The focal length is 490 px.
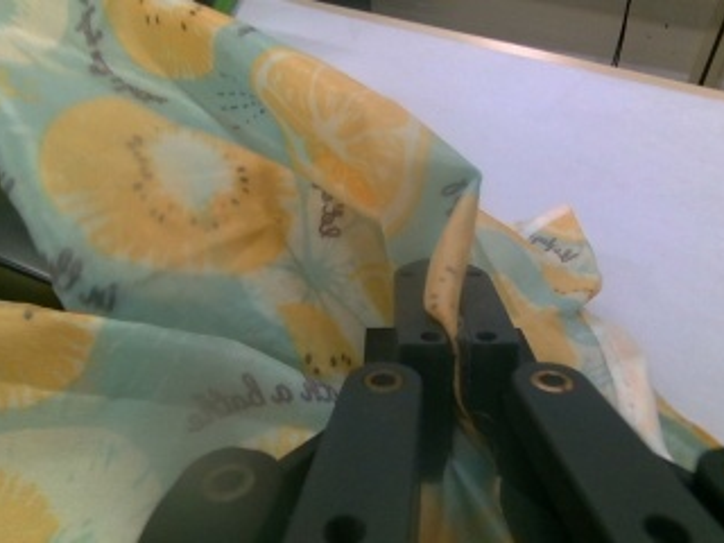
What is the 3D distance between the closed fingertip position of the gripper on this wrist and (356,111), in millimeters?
66

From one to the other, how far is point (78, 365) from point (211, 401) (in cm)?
3.8

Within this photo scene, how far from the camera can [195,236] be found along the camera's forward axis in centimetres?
16.7

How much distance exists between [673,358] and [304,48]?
419 mm

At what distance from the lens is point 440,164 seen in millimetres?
129

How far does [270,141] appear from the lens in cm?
17.2

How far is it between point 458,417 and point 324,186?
9.9cm

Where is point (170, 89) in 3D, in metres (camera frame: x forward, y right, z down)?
(0.183, -0.069, -0.066)

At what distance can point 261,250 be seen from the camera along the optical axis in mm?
169

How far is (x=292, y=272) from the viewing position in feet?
0.551

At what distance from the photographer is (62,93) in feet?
0.585

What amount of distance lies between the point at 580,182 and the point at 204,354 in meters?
0.238

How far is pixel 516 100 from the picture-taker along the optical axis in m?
0.364

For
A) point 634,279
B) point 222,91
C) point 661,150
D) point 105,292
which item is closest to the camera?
point 105,292

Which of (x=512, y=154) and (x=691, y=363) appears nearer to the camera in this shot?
(x=691, y=363)

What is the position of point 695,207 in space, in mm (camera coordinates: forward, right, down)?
(259, 184, -36)

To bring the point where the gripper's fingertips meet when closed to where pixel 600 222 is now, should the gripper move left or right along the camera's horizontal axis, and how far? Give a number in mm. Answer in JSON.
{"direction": "right", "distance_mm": 114}

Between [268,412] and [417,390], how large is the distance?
0.275ft

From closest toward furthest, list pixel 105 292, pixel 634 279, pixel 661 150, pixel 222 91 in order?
pixel 105 292 → pixel 222 91 → pixel 634 279 → pixel 661 150

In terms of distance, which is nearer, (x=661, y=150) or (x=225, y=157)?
(x=225, y=157)

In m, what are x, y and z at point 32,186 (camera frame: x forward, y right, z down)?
(0.160, -0.103, -0.027)

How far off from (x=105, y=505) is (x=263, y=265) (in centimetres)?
7.9

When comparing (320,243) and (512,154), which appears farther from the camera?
(512,154)

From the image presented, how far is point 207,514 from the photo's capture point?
0.171ft

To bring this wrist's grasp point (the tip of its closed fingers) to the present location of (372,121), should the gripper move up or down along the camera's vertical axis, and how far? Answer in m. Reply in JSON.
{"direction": "up", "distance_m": 0.050}

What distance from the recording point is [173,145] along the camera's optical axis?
177 millimetres

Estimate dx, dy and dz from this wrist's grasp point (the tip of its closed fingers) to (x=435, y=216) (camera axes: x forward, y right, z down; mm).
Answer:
(18, 4, -21)
